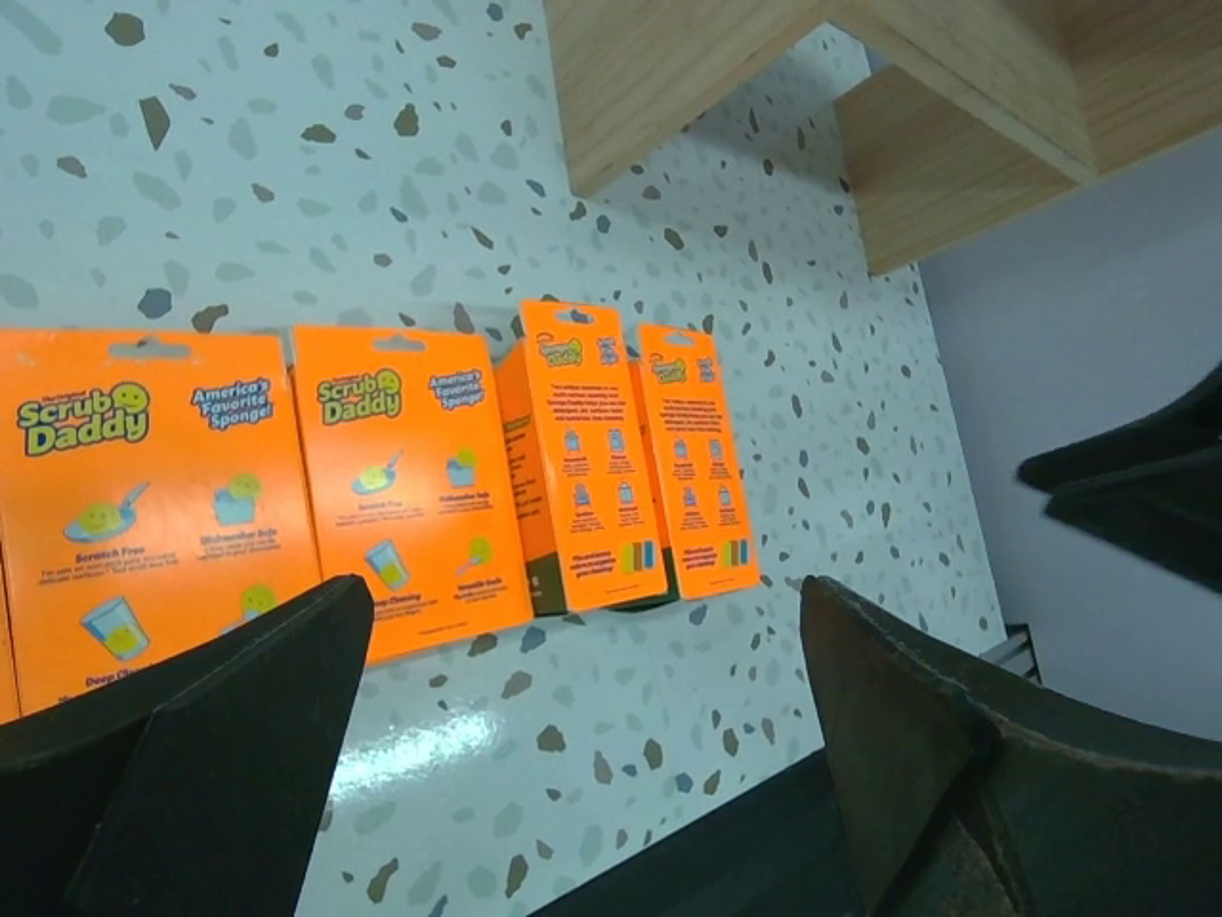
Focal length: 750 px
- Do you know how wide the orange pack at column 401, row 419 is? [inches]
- Around 3.9 inches
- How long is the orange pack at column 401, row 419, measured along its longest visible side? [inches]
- Around 5.9 inches
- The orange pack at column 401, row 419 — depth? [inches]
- Around 13.8 inches
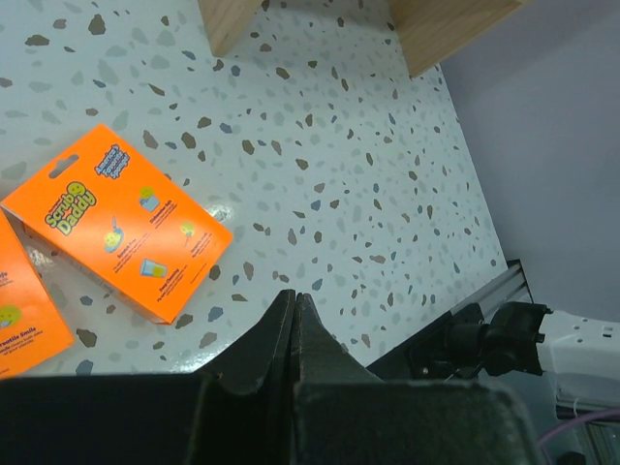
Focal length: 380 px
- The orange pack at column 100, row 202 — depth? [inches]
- Around 12.0 inches
